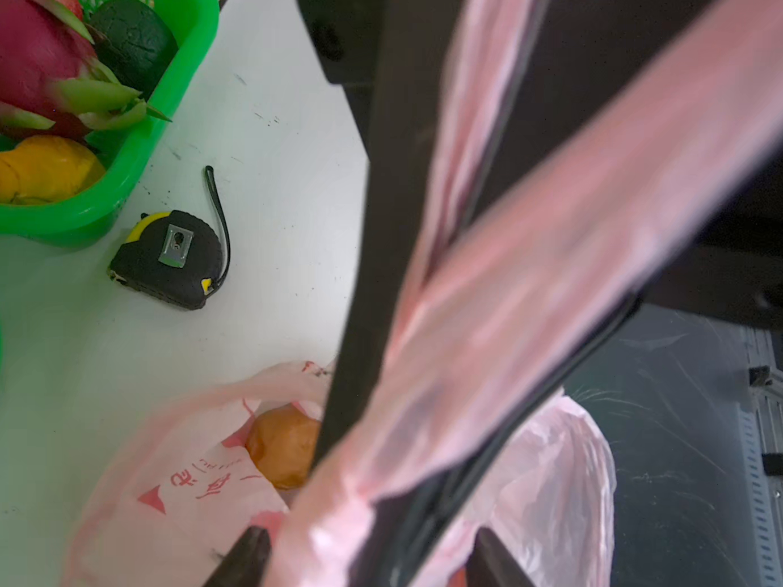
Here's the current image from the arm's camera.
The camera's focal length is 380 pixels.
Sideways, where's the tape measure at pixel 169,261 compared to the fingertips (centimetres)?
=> left: 15.4 cm
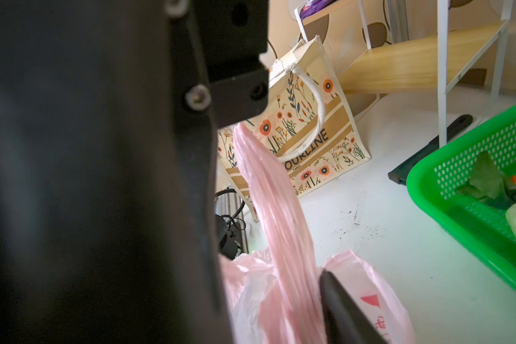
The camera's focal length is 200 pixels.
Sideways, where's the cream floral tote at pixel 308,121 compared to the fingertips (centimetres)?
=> right: 9.6 cm
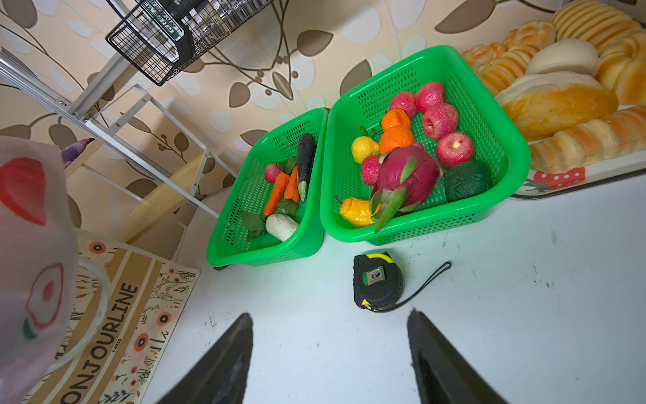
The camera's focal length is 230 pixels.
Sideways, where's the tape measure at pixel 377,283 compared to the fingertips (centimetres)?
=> right: 6.6 cm
